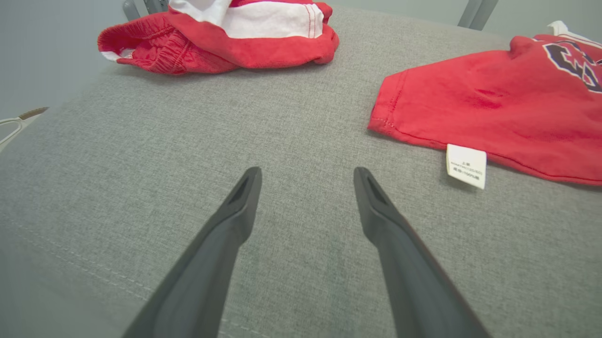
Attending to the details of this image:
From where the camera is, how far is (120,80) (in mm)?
230

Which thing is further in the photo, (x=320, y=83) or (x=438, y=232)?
(x=320, y=83)

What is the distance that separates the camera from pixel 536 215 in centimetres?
14.6

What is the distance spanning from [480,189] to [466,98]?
0.090 m

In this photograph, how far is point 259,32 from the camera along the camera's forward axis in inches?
8.77

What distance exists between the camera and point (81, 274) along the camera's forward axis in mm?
140

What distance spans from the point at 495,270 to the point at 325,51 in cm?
22.0

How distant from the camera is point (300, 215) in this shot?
5.95 inches

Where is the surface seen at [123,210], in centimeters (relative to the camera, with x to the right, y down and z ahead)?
(-12.2, 3.4, 15.5)

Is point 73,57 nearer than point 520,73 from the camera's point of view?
No

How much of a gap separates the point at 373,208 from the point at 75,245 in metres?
0.195

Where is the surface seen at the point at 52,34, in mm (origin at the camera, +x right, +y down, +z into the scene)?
(-644, -332, 552)

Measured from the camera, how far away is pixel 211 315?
0.206 feet

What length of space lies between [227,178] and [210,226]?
0.095 m

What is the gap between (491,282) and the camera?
0.128m

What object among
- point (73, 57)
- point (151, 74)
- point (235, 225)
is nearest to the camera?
point (235, 225)

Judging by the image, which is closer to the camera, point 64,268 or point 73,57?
point 64,268

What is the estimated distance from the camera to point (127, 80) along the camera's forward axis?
229mm

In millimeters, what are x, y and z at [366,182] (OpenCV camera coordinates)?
(27, 9, 93)

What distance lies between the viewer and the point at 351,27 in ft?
0.999

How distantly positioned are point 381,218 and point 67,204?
0.215m

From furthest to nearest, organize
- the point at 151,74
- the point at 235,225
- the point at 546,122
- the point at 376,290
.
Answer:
the point at 151,74, the point at 546,122, the point at 376,290, the point at 235,225

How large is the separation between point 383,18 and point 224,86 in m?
0.266
